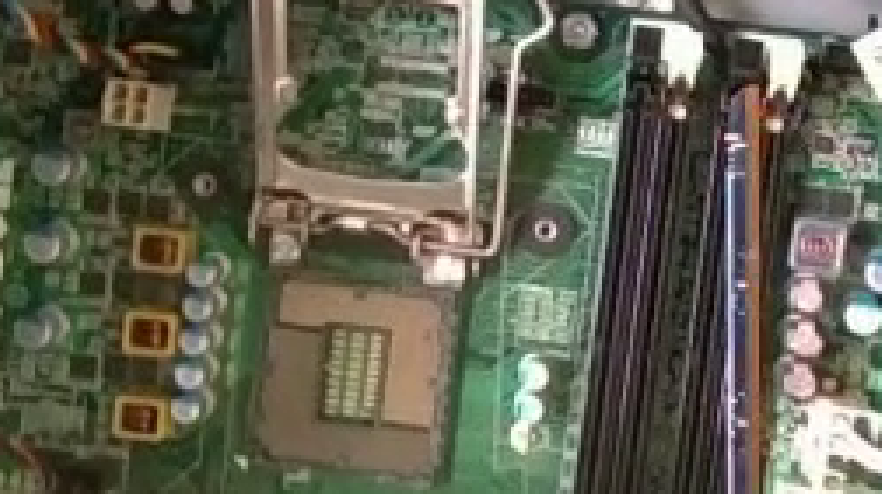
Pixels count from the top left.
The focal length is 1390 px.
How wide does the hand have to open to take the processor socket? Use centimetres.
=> roughly 4.0 centimetres
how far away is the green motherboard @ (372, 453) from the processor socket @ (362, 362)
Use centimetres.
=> roughly 2.0 centimetres
